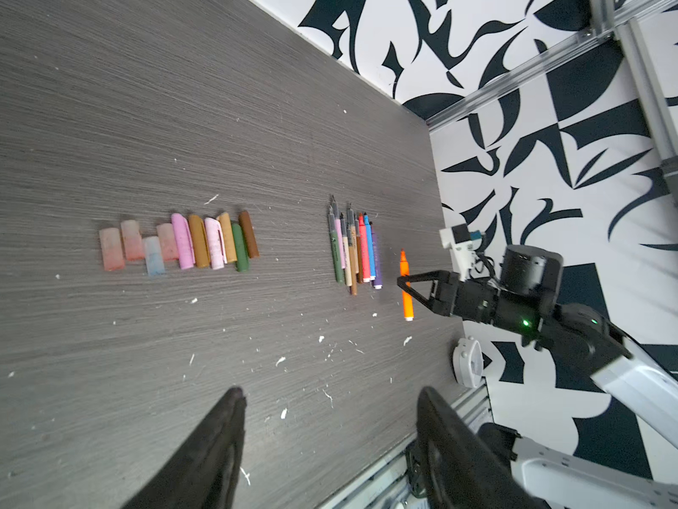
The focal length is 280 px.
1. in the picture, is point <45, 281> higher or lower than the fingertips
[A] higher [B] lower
A
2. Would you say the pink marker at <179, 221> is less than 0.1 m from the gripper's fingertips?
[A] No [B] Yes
A
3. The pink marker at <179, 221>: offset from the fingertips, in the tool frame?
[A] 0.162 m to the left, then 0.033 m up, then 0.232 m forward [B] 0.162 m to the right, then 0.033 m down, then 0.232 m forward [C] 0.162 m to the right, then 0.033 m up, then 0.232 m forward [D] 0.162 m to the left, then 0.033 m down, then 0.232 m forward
D
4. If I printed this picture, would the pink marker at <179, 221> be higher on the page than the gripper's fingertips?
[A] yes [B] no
A
